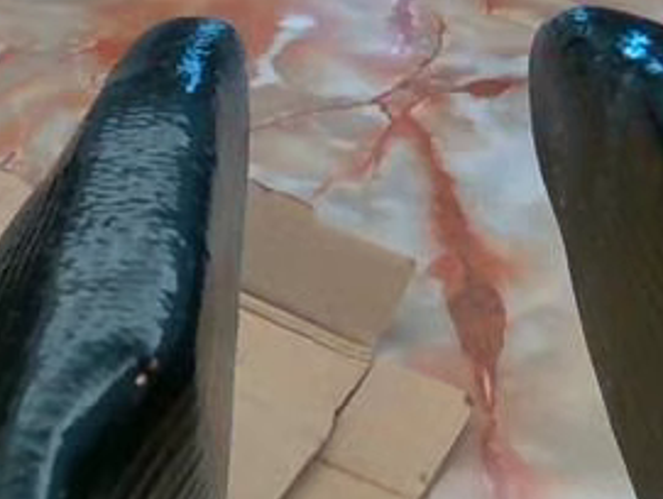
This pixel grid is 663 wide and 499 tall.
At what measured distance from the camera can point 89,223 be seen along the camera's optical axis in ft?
0.199

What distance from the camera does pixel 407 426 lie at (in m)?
0.245

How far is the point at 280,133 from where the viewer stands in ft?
1.182

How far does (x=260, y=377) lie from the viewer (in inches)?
10.06

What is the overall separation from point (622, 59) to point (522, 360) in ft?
0.639

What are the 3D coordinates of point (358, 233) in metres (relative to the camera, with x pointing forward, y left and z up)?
(0.309, -0.008, 0.006)

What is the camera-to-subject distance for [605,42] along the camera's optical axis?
8.2cm

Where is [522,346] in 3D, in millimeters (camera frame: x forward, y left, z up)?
(271, -50, -25)

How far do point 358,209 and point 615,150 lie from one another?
9.58 inches

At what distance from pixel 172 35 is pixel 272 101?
0.300 metres

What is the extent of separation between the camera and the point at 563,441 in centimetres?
24.5

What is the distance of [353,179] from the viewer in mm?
336

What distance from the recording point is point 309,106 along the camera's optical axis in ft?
1.238

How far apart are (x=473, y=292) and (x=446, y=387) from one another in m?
0.041

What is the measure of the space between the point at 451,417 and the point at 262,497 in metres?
0.052

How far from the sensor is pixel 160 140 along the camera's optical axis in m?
0.067

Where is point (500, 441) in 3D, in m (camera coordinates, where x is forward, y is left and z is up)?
(0.244, -0.039, -0.044)
